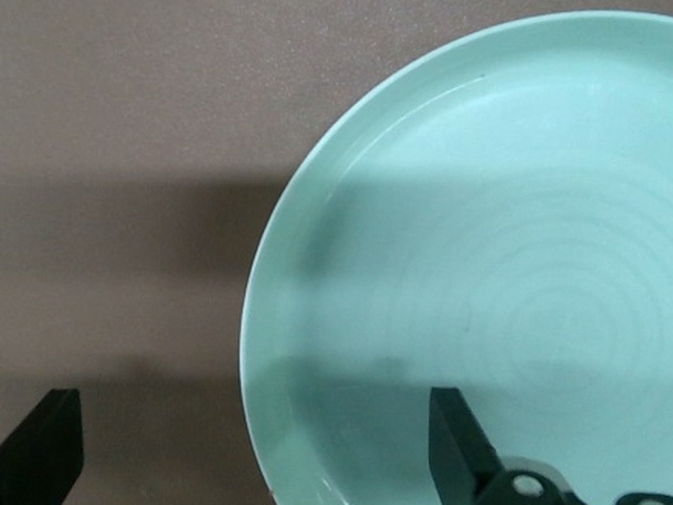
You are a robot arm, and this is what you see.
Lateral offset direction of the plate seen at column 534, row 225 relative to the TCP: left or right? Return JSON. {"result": "right"}
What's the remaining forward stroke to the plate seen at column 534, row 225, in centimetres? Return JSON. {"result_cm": 1.0}
